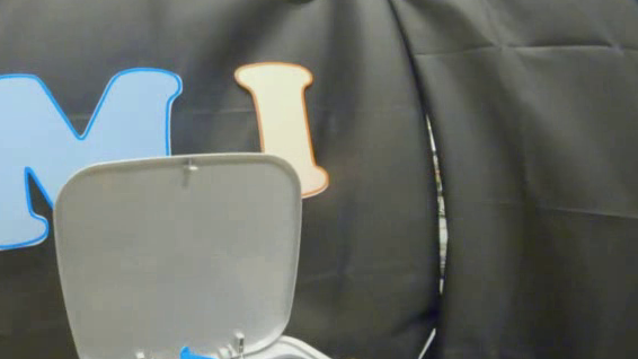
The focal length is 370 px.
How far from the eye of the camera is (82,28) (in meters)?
0.54

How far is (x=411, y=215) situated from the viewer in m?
0.87

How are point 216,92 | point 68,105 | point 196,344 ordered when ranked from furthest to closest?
point 216,92
point 68,105
point 196,344

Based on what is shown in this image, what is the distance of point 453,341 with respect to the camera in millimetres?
733

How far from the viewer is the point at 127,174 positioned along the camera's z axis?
227 mm

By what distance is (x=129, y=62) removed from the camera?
0.59 m

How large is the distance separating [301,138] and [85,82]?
463 mm

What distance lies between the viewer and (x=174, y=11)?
67.1cm

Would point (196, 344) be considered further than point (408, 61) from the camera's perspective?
No

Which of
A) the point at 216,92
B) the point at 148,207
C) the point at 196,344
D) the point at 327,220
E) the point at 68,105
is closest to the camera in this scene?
the point at 148,207

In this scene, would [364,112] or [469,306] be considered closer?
[469,306]

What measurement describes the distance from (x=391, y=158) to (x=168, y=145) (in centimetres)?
51.8

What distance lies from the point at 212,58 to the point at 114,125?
0.28 meters

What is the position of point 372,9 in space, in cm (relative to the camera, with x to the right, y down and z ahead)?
(20.8, -55.5, 96.7)

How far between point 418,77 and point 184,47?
0.60 metres

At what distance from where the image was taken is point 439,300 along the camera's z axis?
2.754 feet

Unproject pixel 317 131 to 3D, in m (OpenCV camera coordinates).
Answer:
(0.000, -0.122, 0.823)

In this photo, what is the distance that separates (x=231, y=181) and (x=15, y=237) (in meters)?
0.43

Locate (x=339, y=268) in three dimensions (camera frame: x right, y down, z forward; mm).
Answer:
(55, 218, 793)

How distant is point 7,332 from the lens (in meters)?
0.37

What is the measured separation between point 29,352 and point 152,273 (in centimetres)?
43.1

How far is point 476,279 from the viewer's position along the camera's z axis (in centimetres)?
73.3

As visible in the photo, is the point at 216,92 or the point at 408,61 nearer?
the point at 216,92
